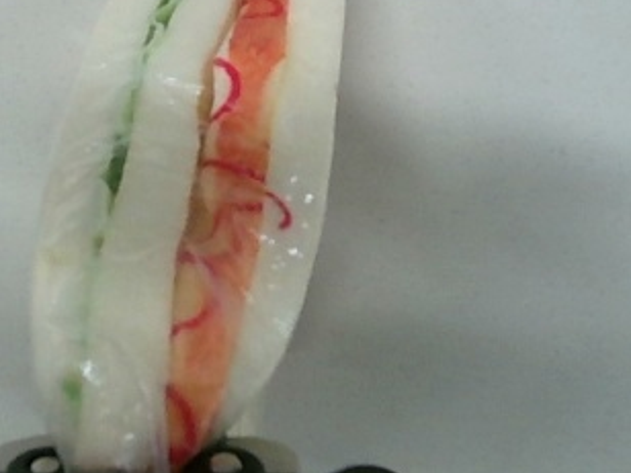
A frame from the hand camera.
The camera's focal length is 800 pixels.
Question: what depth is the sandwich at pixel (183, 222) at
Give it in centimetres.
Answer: 13.0

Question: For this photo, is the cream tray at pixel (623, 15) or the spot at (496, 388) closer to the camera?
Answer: cream tray at pixel (623, 15)

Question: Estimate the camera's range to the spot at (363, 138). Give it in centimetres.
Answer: 22.0

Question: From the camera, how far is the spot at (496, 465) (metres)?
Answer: 0.257

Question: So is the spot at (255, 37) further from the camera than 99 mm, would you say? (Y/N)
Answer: Y.

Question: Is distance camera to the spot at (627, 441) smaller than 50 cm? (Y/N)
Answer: Y.

